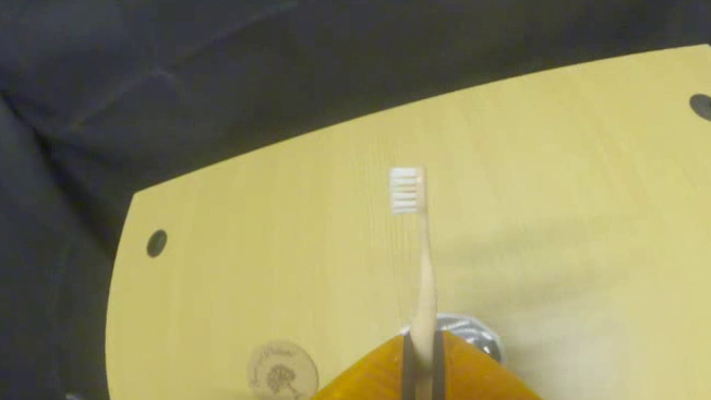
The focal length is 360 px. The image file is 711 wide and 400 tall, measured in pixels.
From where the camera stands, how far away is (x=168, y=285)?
0.46 m

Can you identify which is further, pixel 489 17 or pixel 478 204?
pixel 489 17

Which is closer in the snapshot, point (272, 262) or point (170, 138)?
point (272, 262)

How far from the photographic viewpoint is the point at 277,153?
0.52 m

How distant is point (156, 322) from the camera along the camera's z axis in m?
0.43

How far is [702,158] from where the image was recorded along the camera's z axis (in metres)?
0.25

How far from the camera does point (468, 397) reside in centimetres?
9.1

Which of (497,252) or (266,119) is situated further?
(266,119)

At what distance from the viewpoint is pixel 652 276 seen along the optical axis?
22.7 cm

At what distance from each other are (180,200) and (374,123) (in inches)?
13.96

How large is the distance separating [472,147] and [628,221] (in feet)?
0.64

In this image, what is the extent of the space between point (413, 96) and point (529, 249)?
1.092 ft

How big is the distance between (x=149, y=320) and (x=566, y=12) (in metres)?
0.78

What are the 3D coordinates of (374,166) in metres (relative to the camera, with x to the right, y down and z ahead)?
(0.023, -0.047, 0.430)

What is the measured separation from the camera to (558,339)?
0.785 ft

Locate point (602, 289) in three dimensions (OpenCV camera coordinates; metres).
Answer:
(0.207, 0.088, 0.245)

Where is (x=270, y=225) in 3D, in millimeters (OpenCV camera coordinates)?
(-106, 34, 439)

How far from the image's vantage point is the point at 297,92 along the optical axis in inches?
21.48

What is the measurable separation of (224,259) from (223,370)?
15.9cm

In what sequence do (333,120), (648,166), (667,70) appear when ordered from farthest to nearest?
(333,120), (667,70), (648,166)

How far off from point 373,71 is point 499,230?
1.069 ft

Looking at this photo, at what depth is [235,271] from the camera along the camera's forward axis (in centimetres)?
42.1

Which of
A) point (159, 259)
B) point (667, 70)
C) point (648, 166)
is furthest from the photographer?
point (159, 259)
